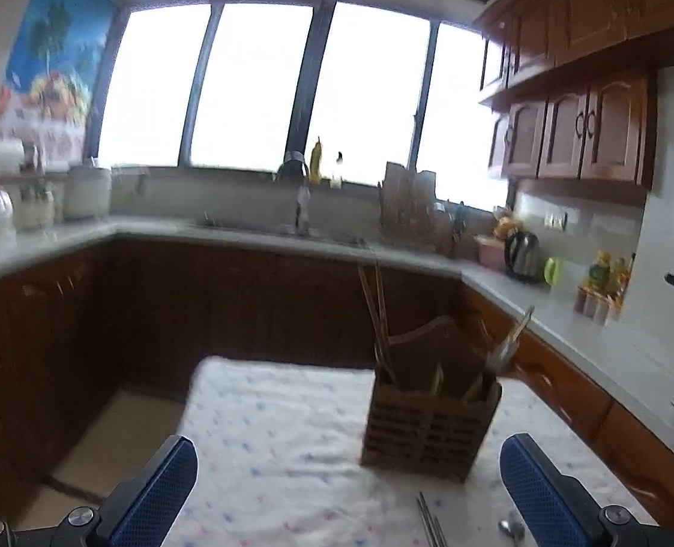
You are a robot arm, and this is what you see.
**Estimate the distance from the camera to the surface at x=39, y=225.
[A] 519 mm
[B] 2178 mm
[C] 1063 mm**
C

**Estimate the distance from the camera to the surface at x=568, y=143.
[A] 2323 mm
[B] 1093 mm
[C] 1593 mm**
B

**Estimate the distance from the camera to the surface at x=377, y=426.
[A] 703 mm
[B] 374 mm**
B

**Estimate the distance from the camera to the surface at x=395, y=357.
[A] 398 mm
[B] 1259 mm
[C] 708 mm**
A

